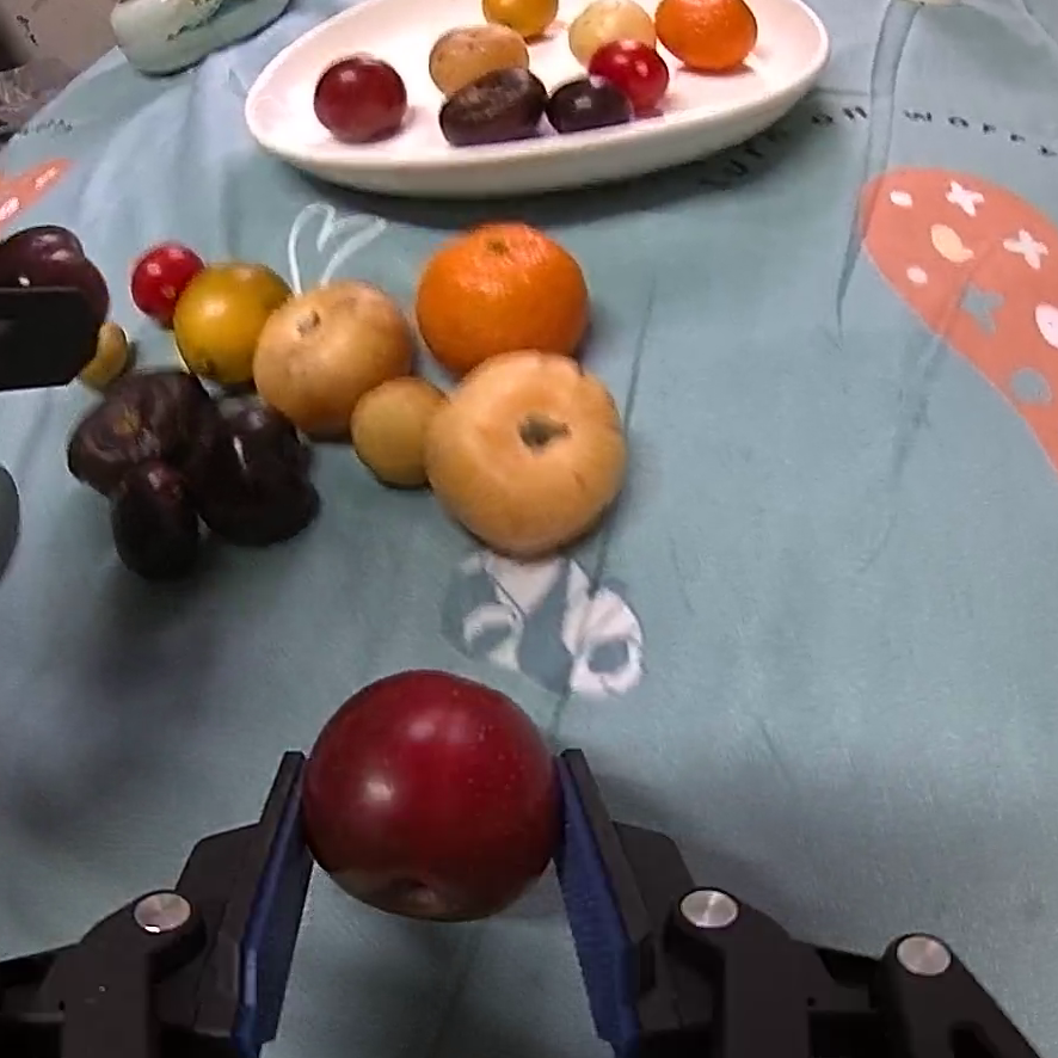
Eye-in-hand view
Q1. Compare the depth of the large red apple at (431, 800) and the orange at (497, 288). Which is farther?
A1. The farther one is the orange.

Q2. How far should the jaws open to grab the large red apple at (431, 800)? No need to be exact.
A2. I'd say 4 centimeters.

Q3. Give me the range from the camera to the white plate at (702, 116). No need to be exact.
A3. Depth: 18 centimeters.

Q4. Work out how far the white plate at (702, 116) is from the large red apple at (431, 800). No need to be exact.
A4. My estimate is 20 centimeters.

